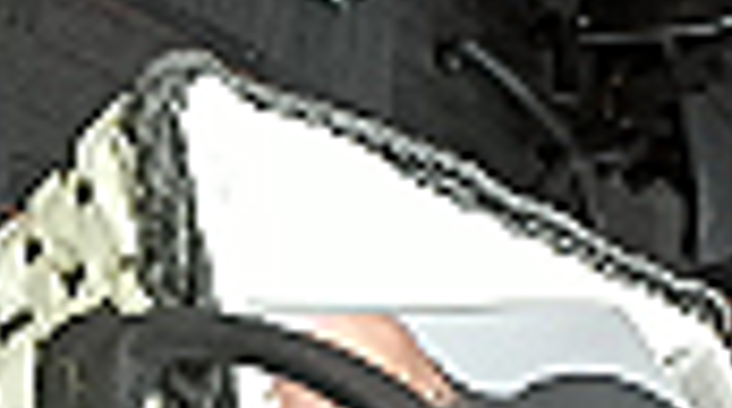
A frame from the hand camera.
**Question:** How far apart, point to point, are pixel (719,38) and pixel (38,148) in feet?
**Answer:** About 3 feet

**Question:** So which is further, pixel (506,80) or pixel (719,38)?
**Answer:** Pixel (506,80)

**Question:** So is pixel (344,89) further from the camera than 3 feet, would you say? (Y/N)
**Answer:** Y

